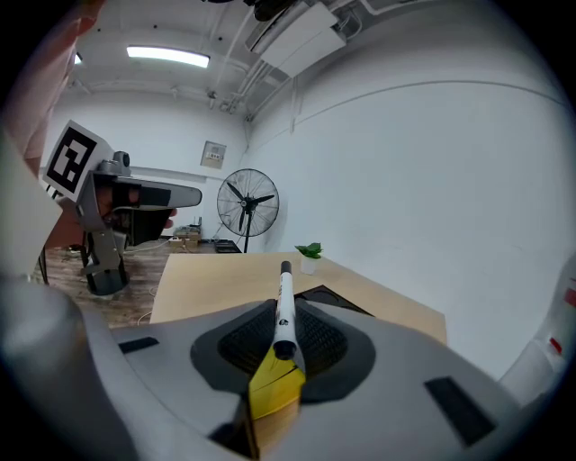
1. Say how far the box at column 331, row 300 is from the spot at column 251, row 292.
About 0.273 m.
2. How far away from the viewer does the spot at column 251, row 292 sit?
About 0.456 m.
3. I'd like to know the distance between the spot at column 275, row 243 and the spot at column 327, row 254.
About 0.708 m.
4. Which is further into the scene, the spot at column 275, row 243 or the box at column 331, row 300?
The spot at column 275, row 243.
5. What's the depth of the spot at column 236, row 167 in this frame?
About 2.679 m.
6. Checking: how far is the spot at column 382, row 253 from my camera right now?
About 0.700 m.
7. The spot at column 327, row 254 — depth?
About 1.015 m.
